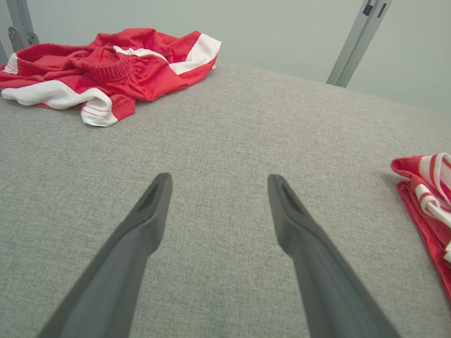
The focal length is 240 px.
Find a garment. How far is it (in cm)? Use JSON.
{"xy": [139, 64], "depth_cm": 29.4}
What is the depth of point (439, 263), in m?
0.183
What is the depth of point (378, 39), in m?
0.667
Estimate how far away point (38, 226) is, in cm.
16.9
